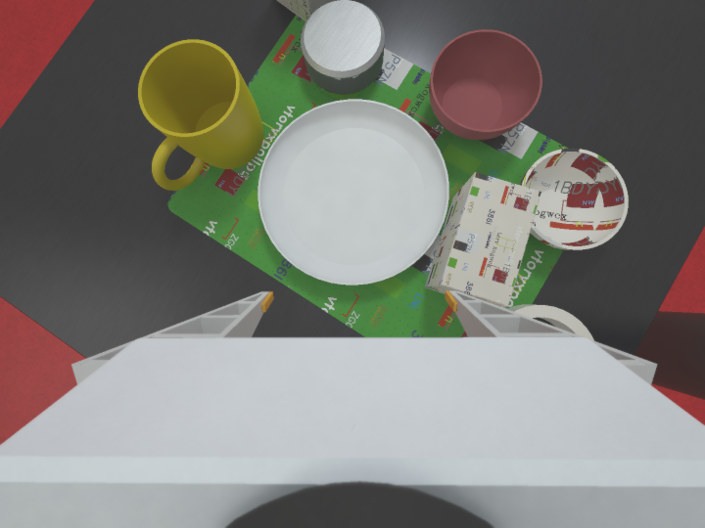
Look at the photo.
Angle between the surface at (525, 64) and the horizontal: 82°
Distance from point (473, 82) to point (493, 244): 19.4 centimetres
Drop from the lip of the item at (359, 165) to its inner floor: 1.8 centimetres
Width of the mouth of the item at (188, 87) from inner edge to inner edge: 8.2 centimetres
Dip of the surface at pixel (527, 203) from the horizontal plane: 0°
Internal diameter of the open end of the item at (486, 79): 9.7 centimetres
